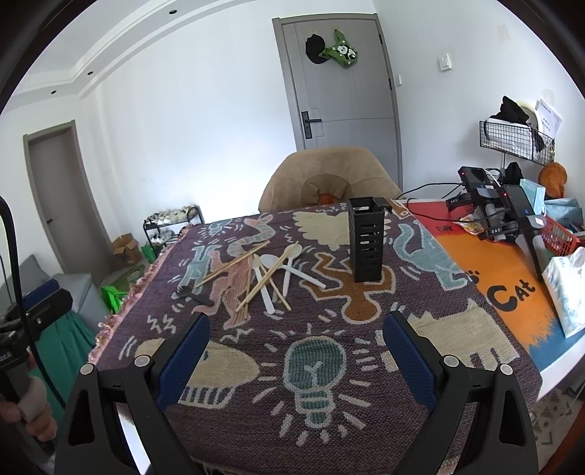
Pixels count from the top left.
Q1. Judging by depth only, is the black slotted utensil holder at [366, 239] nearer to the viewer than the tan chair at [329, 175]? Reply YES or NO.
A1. YES

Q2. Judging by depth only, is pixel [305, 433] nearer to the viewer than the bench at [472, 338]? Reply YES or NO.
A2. YES

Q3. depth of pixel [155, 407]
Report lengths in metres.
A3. 0.045 metres

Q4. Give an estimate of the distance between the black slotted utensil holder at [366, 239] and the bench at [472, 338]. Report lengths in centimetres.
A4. 21.6 centimetres

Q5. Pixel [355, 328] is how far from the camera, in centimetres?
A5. 28.4 centimetres

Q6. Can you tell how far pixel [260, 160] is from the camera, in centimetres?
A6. 178.4 centimetres

